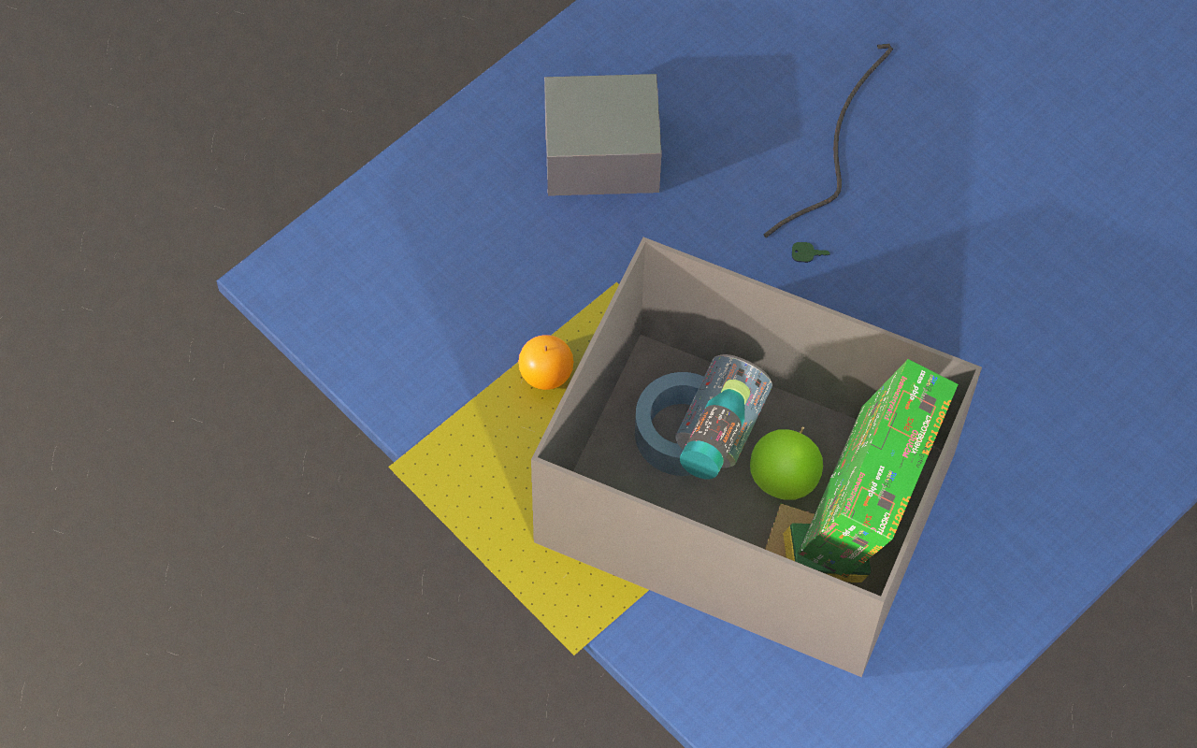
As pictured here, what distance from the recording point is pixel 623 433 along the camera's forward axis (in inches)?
113.85

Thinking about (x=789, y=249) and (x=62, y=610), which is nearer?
(x=789, y=249)

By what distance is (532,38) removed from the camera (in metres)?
3.152

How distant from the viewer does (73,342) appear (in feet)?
12.213

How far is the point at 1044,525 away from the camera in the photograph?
9.345 feet

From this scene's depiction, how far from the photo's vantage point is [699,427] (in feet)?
8.870

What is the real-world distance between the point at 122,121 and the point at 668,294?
4.541ft

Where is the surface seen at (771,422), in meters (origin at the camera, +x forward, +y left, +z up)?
(2.900, -0.203, -0.056)

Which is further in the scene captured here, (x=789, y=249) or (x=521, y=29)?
(x=521, y=29)

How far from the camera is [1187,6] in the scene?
3185mm

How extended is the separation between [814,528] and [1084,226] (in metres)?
0.600

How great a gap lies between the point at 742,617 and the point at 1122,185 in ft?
2.497

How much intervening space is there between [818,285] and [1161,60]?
55.7 cm

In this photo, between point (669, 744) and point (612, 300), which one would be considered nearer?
point (612, 300)

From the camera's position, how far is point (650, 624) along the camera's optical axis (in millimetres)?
2787

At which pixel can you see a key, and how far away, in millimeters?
(806, 251), 3008 millimeters

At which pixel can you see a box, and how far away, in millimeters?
(878, 469), 2597 millimeters

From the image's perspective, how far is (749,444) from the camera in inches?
113.65

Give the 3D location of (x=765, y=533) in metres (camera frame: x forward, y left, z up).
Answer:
(2.835, -0.191, -0.182)
